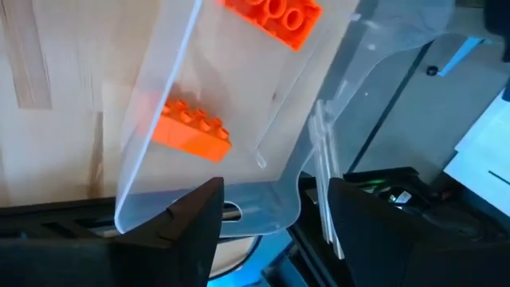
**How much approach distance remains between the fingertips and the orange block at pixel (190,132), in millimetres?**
70

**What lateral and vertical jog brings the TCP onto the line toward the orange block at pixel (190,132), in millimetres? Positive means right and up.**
[-55, +4]

